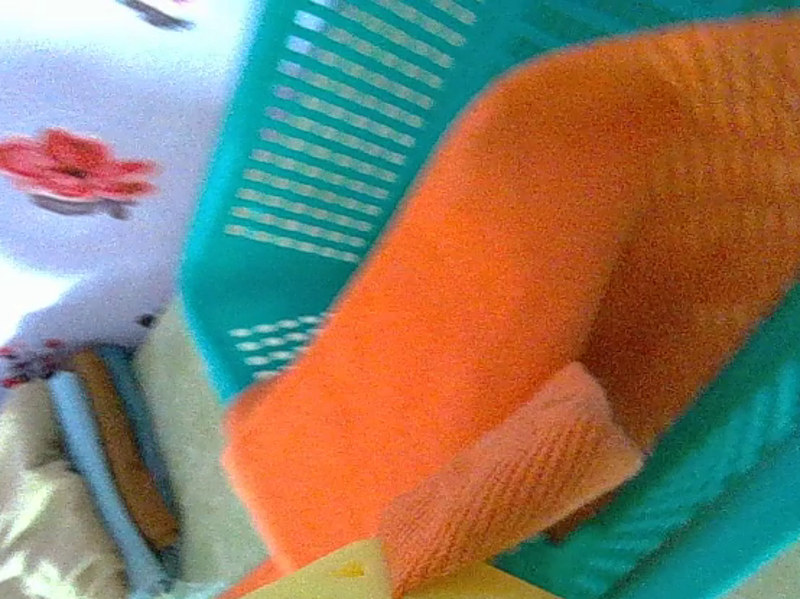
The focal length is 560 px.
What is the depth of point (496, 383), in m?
0.175
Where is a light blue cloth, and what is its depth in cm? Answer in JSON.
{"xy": [148, 578], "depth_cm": 51.3}
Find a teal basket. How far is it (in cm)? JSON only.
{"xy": [350, 90], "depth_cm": 26.9}
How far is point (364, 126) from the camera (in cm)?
28.5
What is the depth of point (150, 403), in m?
0.610
